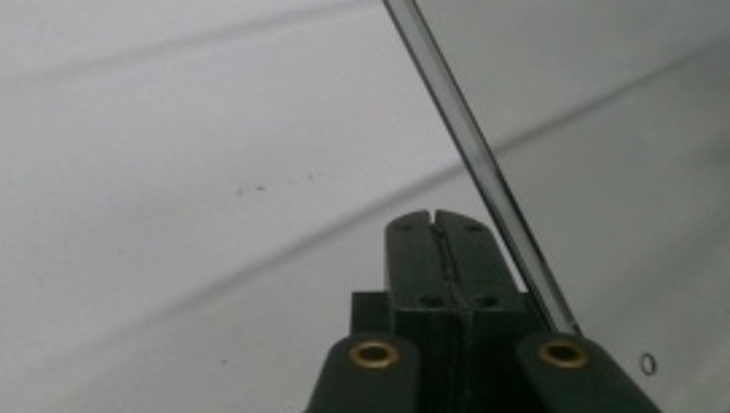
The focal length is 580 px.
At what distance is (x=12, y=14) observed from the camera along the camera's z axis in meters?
0.199

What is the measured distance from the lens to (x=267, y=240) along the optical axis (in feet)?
0.499

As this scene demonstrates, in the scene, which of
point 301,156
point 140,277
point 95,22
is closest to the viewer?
point 140,277

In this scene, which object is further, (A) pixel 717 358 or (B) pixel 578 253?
(B) pixel 578 253

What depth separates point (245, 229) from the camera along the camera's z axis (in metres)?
0.153

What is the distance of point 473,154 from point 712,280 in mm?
84

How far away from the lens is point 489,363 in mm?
77

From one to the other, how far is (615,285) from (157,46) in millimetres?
167

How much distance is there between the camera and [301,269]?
0.147m

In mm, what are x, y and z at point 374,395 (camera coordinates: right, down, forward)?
(1, 21, 64)

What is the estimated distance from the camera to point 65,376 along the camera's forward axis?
119 millimetres

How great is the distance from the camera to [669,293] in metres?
0.172

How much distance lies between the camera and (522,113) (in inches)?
8.70

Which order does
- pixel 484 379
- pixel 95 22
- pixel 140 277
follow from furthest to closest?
pixel 95 22, pixel 140 277, pixel 484 379

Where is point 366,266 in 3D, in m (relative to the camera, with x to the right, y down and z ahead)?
(0.000, 0.016, 0.151)

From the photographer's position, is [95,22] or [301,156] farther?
[95,22]

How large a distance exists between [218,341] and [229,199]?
0.142 feet

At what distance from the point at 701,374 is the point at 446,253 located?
10.1cm

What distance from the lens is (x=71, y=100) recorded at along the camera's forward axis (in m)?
0.175

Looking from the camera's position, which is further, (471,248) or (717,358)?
(717,358)

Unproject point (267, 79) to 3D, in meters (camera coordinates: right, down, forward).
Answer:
(-0.033, -0.043, 0.198)

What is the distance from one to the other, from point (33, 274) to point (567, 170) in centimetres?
16.6

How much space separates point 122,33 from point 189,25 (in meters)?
0.023
